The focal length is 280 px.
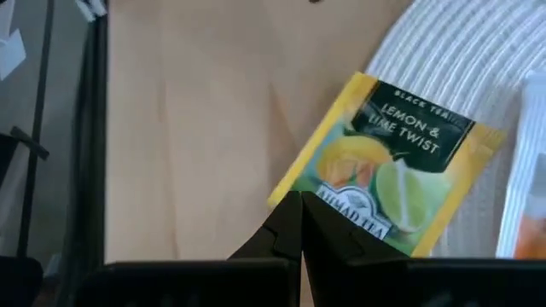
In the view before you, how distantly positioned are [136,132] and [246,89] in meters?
0.080

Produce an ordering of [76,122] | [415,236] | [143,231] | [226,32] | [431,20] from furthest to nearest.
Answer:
1. [76,122]
2. [226,32]
3. [143,231]
4. [431,20]
5. [415,236]

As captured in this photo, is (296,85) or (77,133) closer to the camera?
(296,85)

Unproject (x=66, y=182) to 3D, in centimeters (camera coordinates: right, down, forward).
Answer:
(-14.2, 1.8, 18.4)

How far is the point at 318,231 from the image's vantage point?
7.5 cm

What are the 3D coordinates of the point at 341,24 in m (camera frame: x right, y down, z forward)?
(0.034, -0.071, 0.149)

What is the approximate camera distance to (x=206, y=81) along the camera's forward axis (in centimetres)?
17.1

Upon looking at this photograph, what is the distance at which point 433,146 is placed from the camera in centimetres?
11.3

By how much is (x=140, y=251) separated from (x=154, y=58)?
128 millimetres

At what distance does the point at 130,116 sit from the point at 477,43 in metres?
0.199

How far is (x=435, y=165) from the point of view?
0.111m

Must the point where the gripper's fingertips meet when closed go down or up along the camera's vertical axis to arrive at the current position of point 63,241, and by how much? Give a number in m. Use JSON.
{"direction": "down", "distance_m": 0.034}

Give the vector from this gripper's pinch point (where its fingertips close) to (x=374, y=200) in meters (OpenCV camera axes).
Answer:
(0.029, 0.000, 0.005)

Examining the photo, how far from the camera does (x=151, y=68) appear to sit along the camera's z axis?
0.191m

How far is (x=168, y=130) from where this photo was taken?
0.557 feet

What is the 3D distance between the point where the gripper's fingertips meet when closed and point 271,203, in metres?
0.025

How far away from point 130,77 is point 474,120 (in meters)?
0.208

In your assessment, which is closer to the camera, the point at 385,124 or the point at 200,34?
the point at 385,124

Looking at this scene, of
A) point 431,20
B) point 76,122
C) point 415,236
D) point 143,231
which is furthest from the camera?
point 76,122

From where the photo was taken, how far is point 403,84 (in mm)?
127

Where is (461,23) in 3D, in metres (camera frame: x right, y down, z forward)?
(0.084, -0.061, 0.126)

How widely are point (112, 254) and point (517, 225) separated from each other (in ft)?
0.625

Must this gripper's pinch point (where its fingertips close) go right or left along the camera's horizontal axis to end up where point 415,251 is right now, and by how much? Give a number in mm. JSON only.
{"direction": "right", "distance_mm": 42}

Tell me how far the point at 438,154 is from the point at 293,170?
61mm

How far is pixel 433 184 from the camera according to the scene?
0.110m

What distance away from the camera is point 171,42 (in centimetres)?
19.1

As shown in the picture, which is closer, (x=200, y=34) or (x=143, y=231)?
(x=143, y=231)
